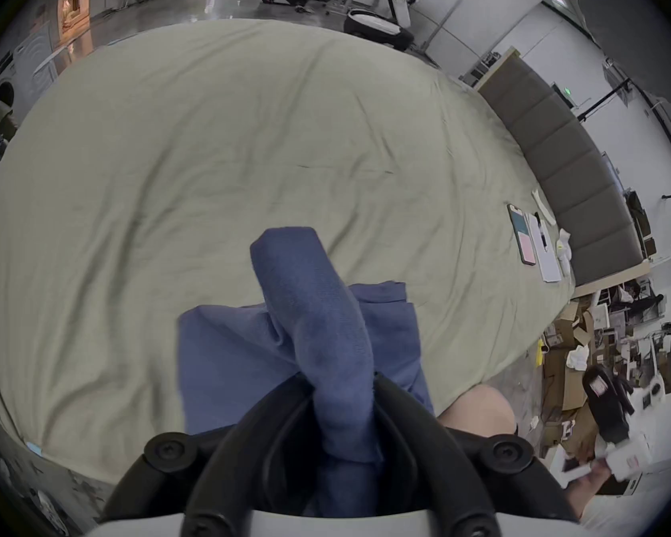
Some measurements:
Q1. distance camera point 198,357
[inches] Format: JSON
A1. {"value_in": 6.1}

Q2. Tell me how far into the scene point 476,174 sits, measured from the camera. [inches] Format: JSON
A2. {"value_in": 17.5}

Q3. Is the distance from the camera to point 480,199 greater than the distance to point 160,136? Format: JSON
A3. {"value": true}

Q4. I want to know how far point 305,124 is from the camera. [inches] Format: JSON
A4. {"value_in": 12.1}

